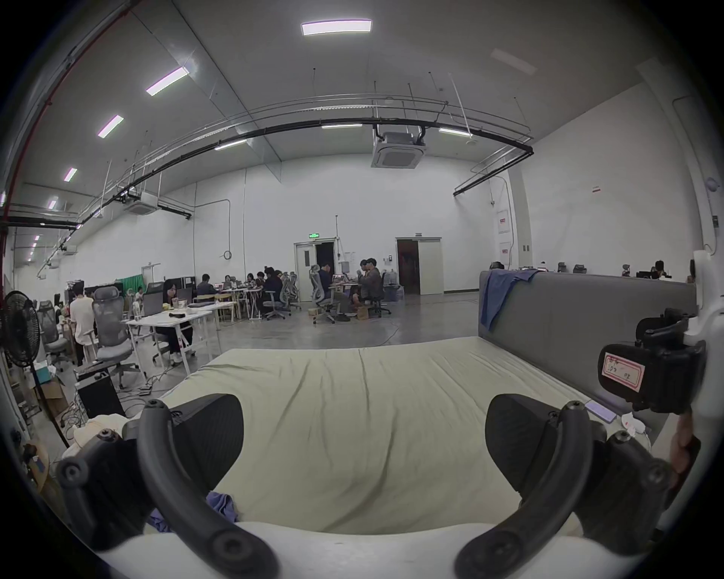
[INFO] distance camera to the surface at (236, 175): 678cm.
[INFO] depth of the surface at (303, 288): 737cm.
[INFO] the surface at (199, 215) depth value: 681cm.
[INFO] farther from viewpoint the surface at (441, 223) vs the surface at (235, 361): The surface at (441, 223).
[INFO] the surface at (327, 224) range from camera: 719cm.
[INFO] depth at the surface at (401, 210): 726cm.
